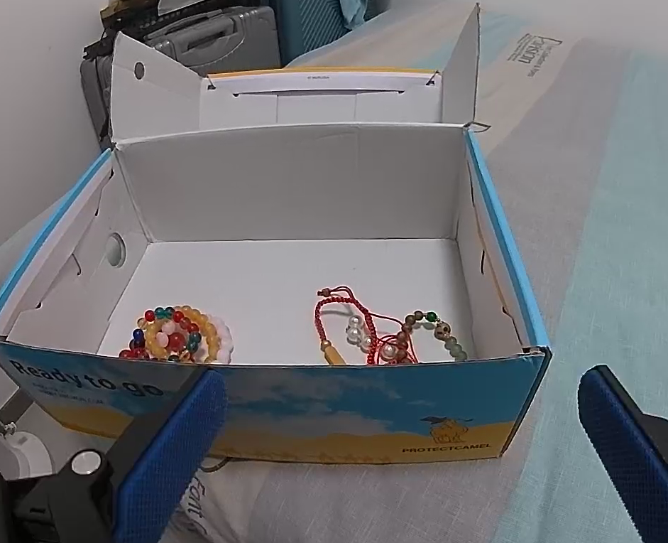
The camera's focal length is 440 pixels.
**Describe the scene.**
An open cardboard box with a white interior and a blue and yellow printed front holds two groups of colourful beaded bracelets, one on the left and one on the right. Two blue-padded gripper fingers reach in from the lower part of the view. A grey suitcase stands in the background.

**Point [666, 367] and point [599, 227]: which is further from the camera? Format: JSON**
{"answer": "point [599, 227]"}

**Depth reading at point [404, 266]? Report lengths in cm. No need to be exact. Format: JSON**
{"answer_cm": 39}

**What depth would a depth sensor at the camera report for the open cardboard box at [325, 414]? Report lengths in cm. No need to be exact. Format: JSON**
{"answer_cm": 21}

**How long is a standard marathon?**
A standard marathon is about 42.2 kilometres long.

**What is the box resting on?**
It is resting on a bed with a sheet in pale grey, beige and blue-green stripes.

